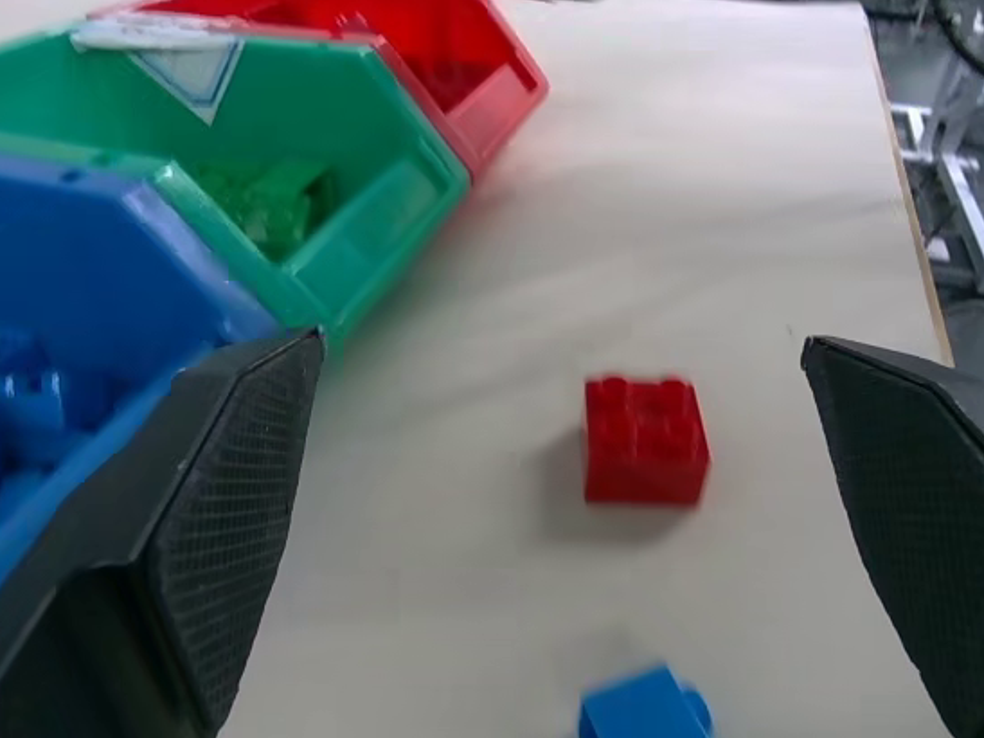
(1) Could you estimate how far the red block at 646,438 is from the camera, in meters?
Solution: 0.193 m
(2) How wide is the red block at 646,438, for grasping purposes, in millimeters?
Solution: 32 mm
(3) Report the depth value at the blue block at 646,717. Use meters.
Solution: 0.135 m
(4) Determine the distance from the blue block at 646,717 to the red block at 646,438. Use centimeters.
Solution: 7.4 cm
